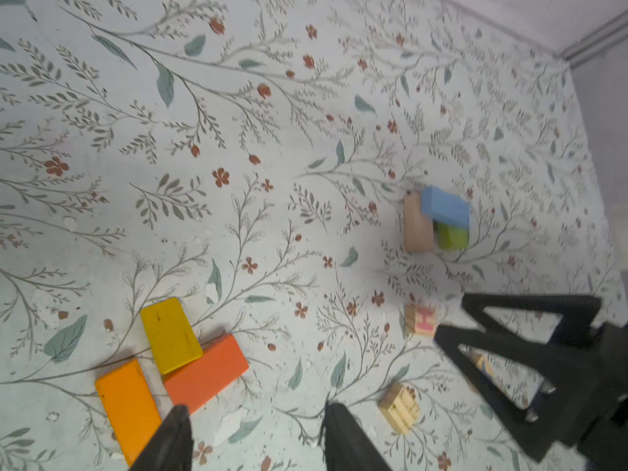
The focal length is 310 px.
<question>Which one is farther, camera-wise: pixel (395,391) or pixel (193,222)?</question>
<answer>Pixel (395,391)</answer>
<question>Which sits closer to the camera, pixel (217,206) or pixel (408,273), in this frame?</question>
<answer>Pixel (217,206)</answer>
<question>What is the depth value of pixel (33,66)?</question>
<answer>211 mm</answer>
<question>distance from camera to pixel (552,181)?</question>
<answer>588 mm</answer>
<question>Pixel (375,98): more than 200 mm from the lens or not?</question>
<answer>Yes</answer>
